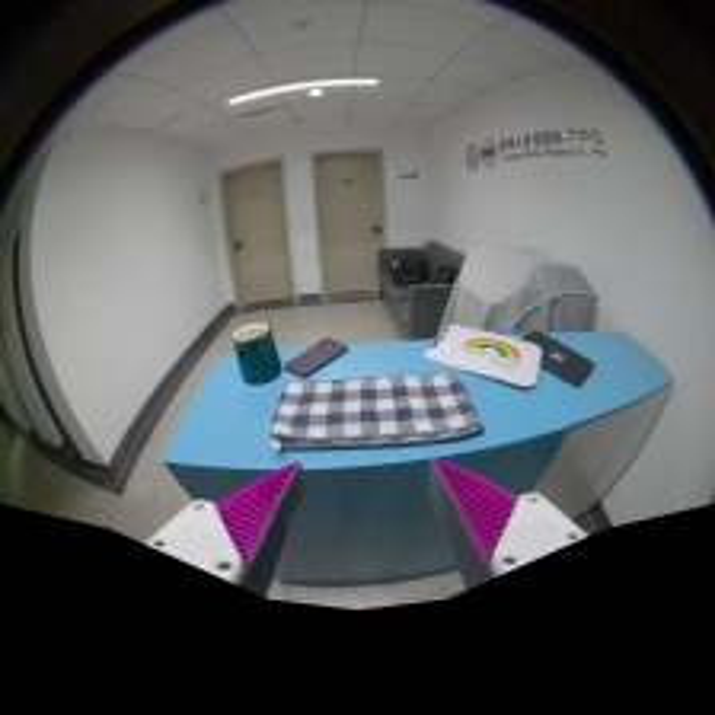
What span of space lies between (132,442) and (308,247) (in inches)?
122.93

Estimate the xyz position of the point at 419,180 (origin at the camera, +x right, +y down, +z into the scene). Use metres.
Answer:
(0.839, -2.398, 3.186)

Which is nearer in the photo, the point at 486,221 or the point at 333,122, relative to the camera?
the point at 486,221

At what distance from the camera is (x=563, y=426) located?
0.436 m

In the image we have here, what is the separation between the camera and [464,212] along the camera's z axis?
246.9 centimetres

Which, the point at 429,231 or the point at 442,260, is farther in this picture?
the point at 429,231

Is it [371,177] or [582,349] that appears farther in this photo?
[371,177]

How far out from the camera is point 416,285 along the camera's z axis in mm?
1908

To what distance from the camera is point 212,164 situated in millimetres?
2782

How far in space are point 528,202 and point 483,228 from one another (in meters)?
0.726

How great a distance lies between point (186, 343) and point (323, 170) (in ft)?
9.152

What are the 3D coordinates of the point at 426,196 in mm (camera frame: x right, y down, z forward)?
(932, -2197, 3297)

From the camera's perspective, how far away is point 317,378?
63.9 centimetres

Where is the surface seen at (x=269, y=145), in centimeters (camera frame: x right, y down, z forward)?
(-118.1, -282.8, 277.8)

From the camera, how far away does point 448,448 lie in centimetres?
43.5

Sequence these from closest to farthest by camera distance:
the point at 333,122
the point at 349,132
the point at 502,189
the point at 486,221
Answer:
the point at 502,189, the point at 486,221, the point at 333,122, the point at 349,132

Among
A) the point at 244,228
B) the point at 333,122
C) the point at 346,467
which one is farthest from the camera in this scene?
the point at 244,228

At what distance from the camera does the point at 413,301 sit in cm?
196.4

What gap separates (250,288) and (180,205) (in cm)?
176.8

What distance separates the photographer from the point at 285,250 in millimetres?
3669

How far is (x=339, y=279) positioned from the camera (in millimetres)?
3897

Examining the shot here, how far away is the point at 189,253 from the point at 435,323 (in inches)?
110.55

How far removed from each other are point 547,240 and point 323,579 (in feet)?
7.126
